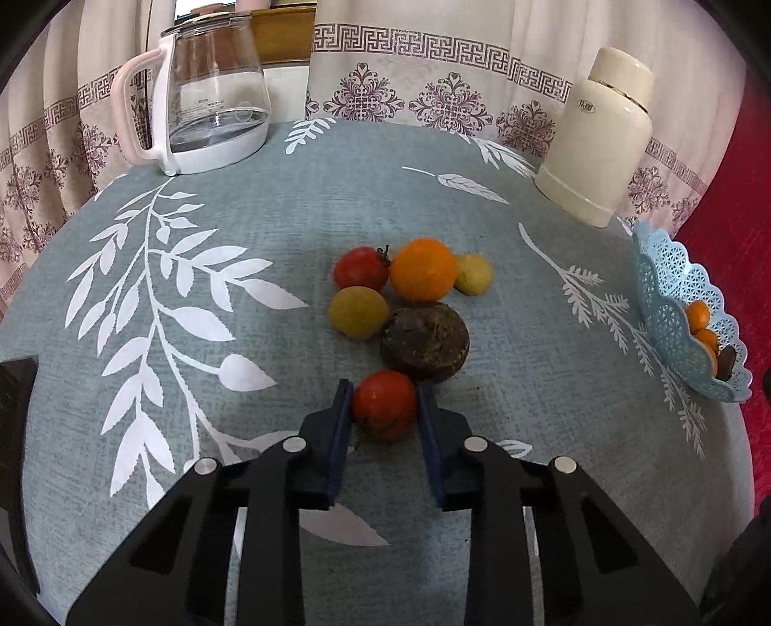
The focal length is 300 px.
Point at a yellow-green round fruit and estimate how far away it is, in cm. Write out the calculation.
Location: (358, 312)
Edge pixels: (333, 296), (382, 327)
Size in the image = sqrt((382 - 333)^2 + (327 - 296)^2) = 58 px
Actual size: about 2.7 cm
Depth = focal length * actual size / size in the image = 300 * 2.7 / 58 = 14.0 cm
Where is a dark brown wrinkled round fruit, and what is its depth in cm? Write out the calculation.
Location: (425, 341)
Edge pixels: (387, 321), (465, 359)
Size in the image = sqrt((465 - 387)^2 + (359 - 321)^2) = 87 px
Actual size: about 3.9 cm
Depth = focal length * actual size / size in the image = 300 * 3.9 / 87 = 13.4 cm
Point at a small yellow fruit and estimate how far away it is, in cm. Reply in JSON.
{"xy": [473, 275], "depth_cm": 16.6}
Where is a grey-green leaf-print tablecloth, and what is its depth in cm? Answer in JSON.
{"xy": [241, 376], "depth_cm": 12.4}
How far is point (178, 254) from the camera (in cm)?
16.5
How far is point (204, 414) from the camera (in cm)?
10.9
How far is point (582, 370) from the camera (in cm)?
15.0
